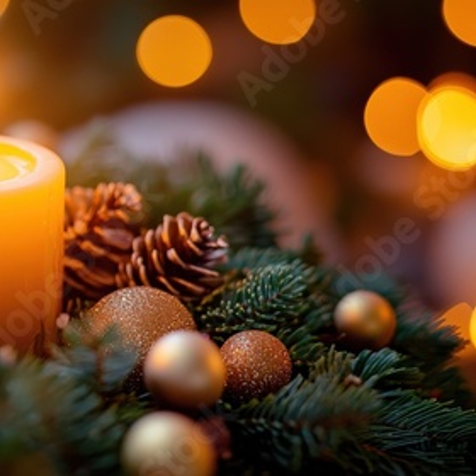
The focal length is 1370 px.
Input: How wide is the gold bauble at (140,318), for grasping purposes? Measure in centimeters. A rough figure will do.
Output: ~4 cm
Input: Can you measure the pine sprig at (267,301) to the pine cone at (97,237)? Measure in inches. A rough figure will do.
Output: ~3 in
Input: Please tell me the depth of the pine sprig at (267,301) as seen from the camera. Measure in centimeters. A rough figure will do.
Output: ~51 cm
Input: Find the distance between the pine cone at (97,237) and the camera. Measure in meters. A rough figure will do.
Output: ~0.55 m
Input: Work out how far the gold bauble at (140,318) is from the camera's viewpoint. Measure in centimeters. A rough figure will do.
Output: ~49 cm
